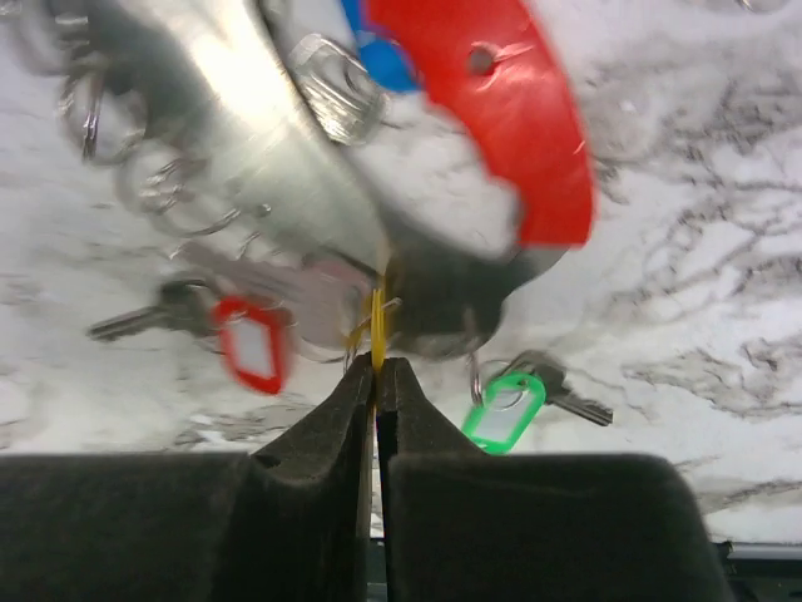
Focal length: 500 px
- If this image were mirrored top-to-bottom, would the silver key blade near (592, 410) then be to the left or right of the red key near (255, 348)?
- Right
- Which side of the photo is the silver key blade on, left or right?
- Right
- Which vertical line of a 3x3 composition grid lies closer to the red key near (255, 348): left or right?
- Left
